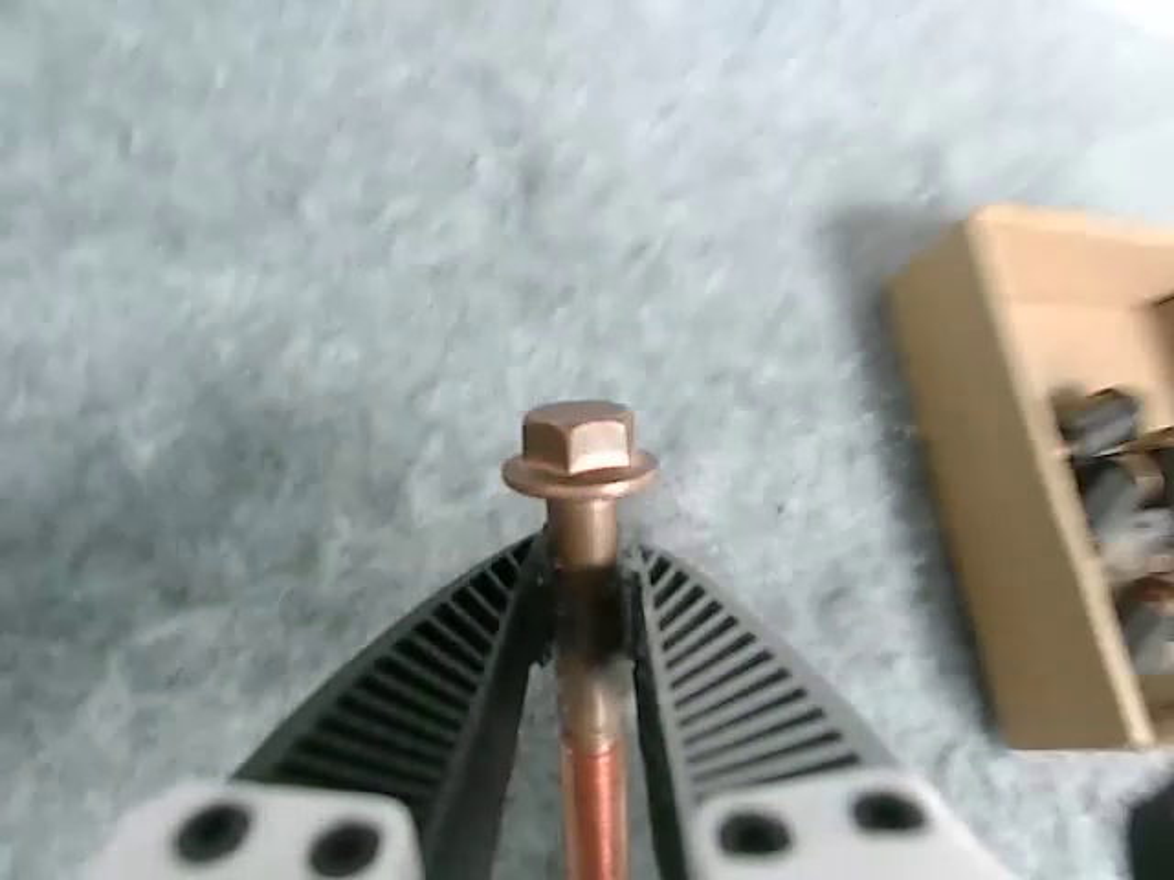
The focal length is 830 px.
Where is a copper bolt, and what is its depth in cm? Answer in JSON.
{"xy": [580, 462], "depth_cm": 11.6}
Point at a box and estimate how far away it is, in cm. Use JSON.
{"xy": [1030, 303], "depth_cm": 30.4}
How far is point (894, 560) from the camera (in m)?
0.244
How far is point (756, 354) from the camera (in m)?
0.250
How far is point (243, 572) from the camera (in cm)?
17.3
